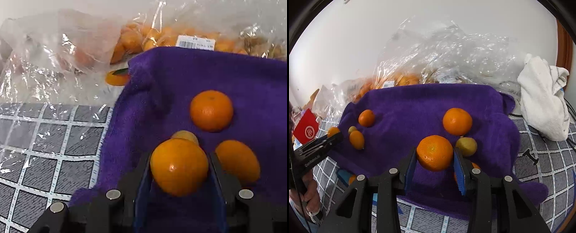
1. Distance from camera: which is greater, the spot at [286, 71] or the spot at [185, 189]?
The spot at [286, 71]
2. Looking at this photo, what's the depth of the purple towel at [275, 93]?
8.2 in
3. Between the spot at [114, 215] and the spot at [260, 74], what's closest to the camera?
The spot at [114, 215]
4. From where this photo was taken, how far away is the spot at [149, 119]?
6.5 in
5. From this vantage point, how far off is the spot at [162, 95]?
7.6 in
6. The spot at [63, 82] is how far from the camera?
8.5 in
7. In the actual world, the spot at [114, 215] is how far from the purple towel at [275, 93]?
9.5 in
